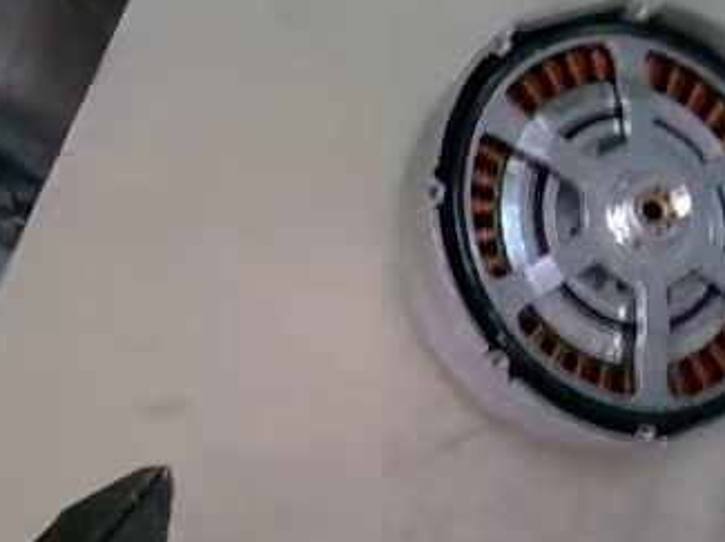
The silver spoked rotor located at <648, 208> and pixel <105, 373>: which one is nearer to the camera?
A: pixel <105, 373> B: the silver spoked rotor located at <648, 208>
A
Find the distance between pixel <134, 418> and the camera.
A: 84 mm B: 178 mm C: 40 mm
B
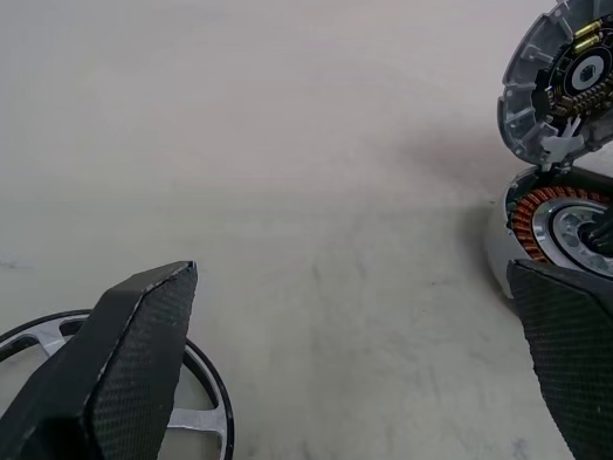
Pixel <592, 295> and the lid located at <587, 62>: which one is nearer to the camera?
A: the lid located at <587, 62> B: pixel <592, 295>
B
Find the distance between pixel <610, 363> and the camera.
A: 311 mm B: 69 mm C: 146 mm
B
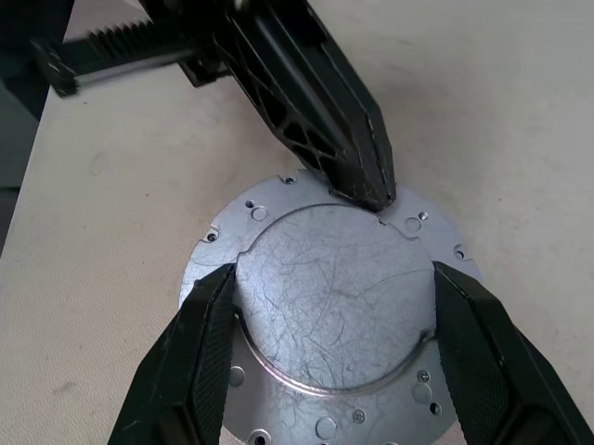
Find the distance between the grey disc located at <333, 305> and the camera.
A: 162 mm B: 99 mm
B
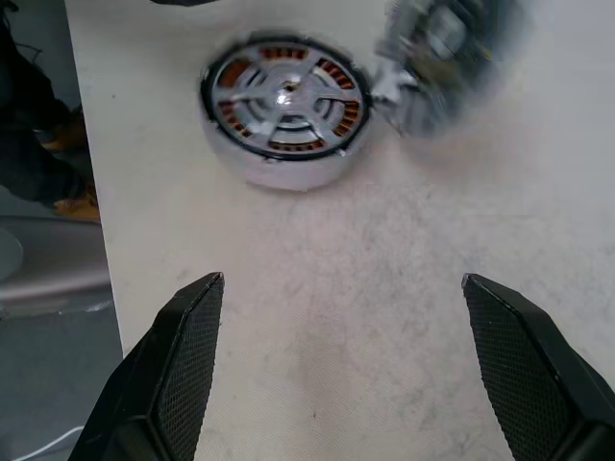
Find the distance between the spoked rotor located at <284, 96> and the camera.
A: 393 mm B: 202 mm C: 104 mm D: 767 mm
B
